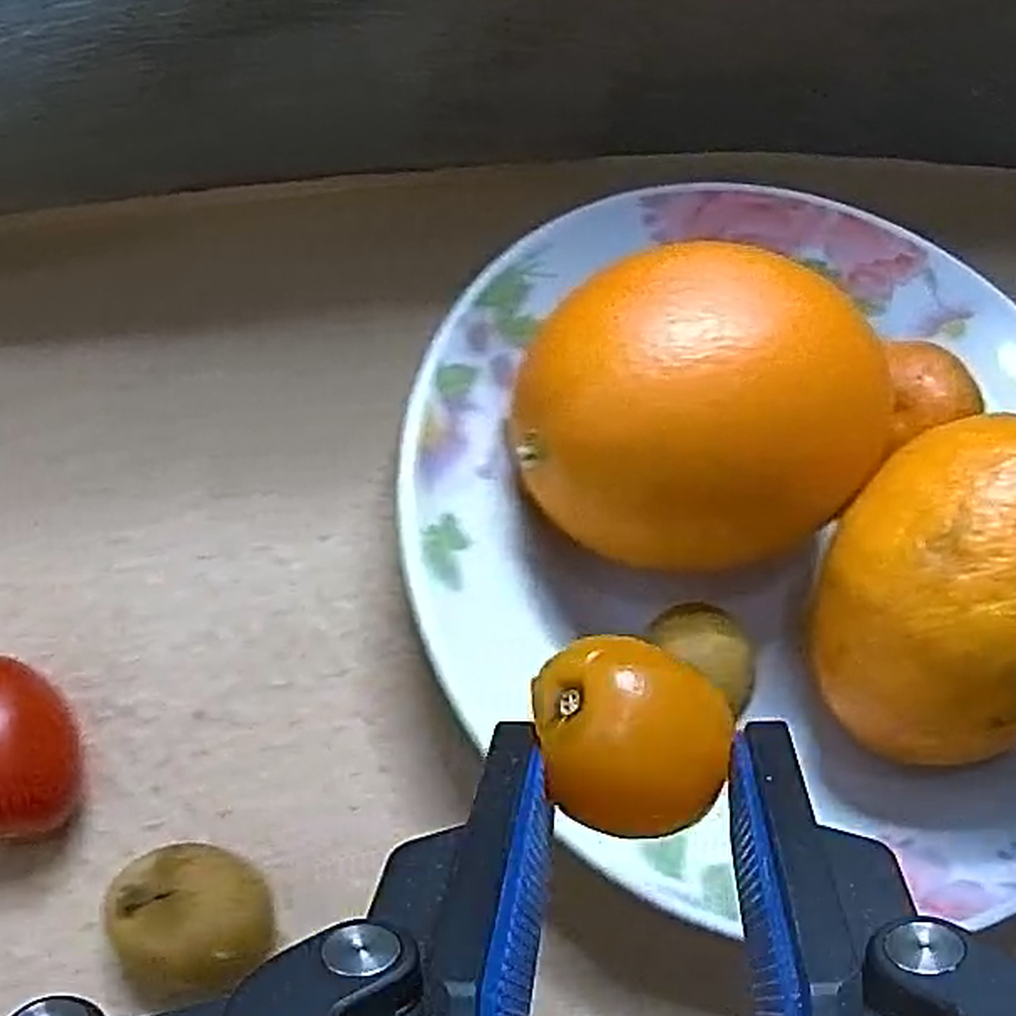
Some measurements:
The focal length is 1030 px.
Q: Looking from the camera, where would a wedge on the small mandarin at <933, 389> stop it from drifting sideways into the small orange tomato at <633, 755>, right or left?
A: Left
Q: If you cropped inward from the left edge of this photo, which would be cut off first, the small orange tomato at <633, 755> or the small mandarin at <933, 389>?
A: The small orange tomato
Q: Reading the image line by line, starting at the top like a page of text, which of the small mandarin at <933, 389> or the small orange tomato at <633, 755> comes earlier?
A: The small mandarin
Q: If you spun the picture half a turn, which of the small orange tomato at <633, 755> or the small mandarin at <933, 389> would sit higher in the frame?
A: The small orange tomato
